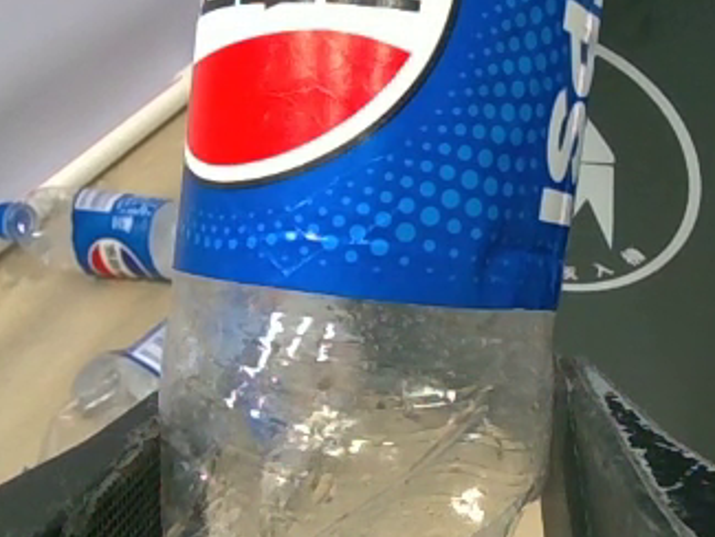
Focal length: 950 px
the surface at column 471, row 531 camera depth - 0.117 m
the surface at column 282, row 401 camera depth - 0.112 m
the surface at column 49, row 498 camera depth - 0.094 m
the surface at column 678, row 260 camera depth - 0.376 m
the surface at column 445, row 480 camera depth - 0.114 m
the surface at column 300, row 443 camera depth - 0.111 m
